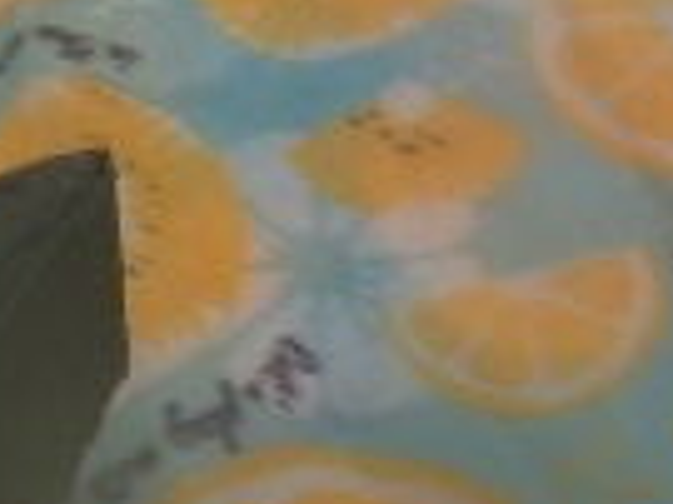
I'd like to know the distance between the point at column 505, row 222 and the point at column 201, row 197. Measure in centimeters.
About 4.2cm
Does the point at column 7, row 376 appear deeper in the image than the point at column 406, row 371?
No
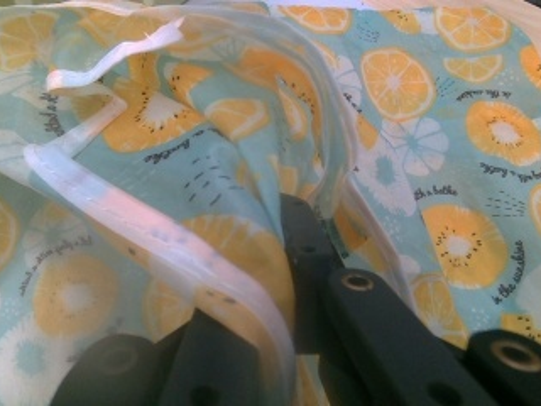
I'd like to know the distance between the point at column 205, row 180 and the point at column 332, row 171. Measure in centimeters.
About 8.1cm
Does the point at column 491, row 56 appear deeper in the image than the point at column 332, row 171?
Yes
